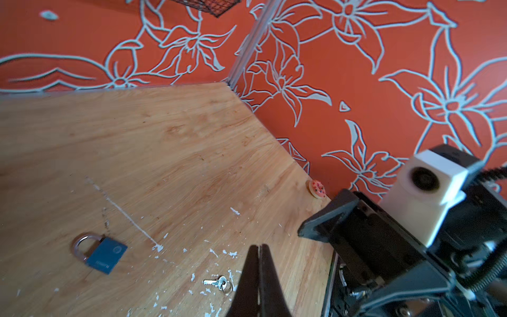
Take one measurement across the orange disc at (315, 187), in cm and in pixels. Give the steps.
Real size ≈ 7.3 cm
Opposite edges: (310, 180), (322, 197)
Size in the image = √((322 − 310)² + (197 − 180)²) = 21 px
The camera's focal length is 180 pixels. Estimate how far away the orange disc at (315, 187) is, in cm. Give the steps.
Depth = focal length × real size / size in the image = 180 × 7.3 / 21 = 62.6 cm
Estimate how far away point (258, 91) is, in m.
0.809
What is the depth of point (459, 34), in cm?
46.3
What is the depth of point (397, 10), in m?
0.507
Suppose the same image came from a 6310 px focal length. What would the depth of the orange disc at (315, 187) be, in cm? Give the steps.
Depth = focal length × real size / size in the image = 6310 × 7.3 / 21 = 2193.5 cm
